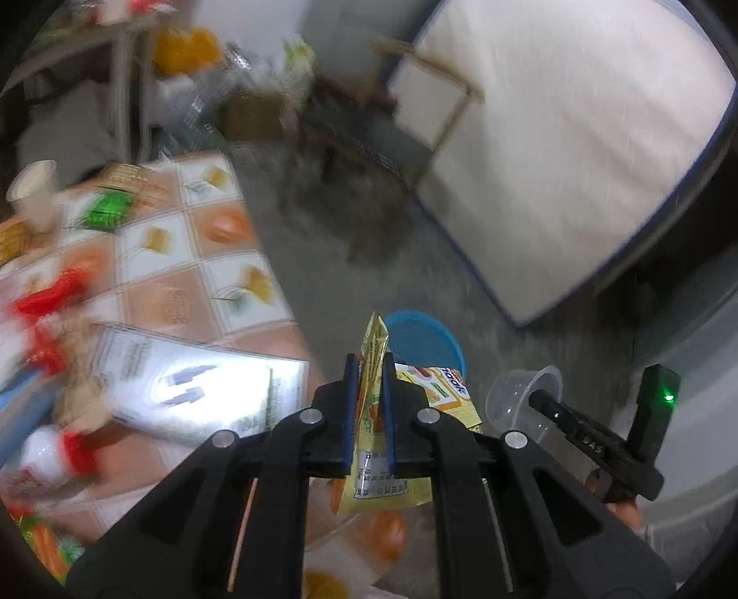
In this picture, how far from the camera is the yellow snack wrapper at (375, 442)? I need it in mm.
Approximately 93 millimetres

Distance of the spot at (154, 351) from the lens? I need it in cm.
Approximately 17.4 centimetres

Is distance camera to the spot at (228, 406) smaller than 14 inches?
Yes

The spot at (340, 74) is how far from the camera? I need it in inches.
Approximately 41.0 inches

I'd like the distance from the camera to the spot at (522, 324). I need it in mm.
Approximately 1124 millimetres

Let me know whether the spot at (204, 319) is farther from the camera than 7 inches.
Yes

